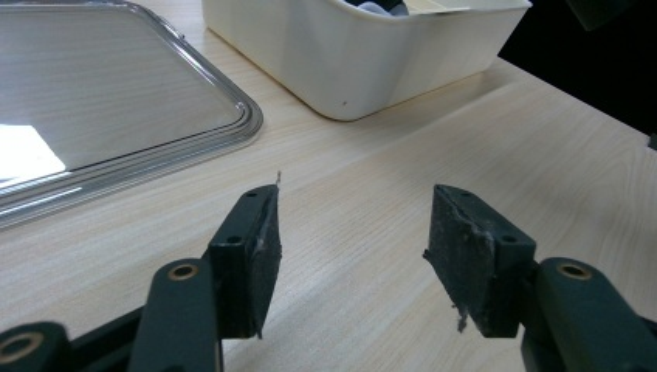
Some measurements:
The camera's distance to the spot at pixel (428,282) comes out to 6.4 inches.
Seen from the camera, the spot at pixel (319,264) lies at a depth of 6.1 inches.
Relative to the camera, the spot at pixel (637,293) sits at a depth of 7.7 inches.
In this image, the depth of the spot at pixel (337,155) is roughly 8.5 inches.
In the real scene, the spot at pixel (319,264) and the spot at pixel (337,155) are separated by 3.3 inches, point to point.
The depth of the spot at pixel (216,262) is 2.8 inches.
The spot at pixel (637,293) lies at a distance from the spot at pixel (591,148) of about 7.0 inches.
